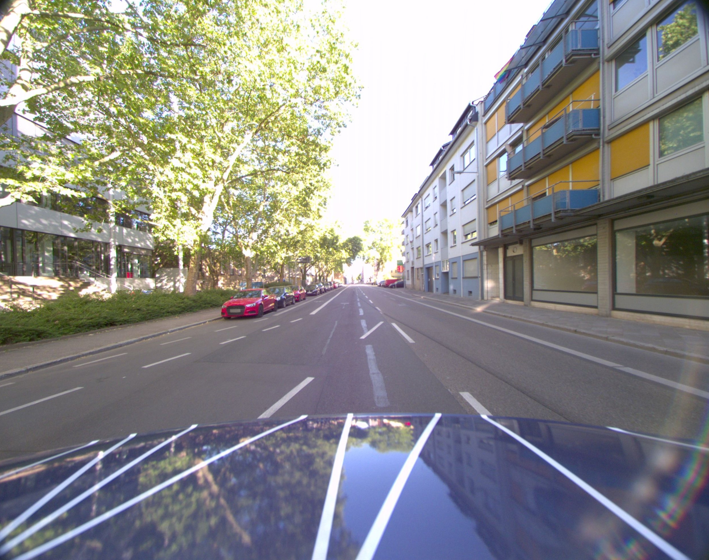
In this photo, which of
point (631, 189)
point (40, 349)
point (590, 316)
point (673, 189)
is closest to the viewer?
point (673, 189)

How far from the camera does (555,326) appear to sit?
885 cm

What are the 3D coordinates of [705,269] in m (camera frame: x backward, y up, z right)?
(-12.97, 0.52, 17.17)

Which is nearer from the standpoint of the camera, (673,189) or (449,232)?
(673,189)

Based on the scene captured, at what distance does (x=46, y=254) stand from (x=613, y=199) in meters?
32.9

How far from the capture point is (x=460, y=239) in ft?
69.6

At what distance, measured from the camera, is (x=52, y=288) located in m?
13.9

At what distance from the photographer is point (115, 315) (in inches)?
381

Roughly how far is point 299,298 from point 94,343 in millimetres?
14807

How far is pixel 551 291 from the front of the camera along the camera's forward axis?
1294 cm

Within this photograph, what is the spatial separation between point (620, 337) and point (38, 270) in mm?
30785

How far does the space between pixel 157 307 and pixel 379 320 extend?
33.4ft

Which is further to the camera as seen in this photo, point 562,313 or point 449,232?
point 449,232

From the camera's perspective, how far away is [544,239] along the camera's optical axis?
12.1 meters

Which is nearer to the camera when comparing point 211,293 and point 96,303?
point 96,303

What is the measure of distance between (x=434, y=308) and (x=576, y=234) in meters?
7.40

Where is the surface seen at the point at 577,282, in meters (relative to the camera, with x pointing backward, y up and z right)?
(-12.93, -0.16, 10.96)

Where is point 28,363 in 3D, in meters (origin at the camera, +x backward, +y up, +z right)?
(-5.88, -1.93, -7.56)

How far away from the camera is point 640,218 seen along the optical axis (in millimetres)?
8055

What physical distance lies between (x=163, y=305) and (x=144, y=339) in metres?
4.56

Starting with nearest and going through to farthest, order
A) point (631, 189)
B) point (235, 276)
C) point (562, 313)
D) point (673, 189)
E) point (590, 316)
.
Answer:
point (673, 189)
point (631, 189)
point (590, 316)
point (562, 313)
point (235, 276)

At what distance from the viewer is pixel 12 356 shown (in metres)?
6.31

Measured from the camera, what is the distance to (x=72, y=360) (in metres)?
6.15
